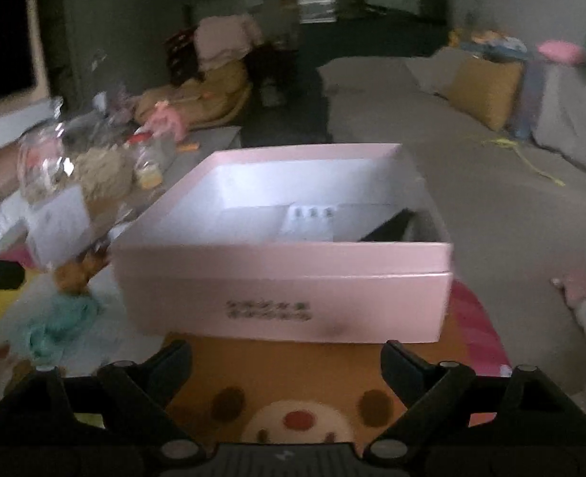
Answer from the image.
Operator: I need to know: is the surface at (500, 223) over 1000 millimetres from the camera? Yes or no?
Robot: no
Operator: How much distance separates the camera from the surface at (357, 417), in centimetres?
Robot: 15.4
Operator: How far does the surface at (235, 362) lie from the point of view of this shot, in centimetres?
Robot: 19.4
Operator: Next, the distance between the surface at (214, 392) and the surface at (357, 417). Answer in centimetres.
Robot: 7.6
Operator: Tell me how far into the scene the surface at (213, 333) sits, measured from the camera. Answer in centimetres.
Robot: 21.4
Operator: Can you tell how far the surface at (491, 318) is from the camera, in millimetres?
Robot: 300
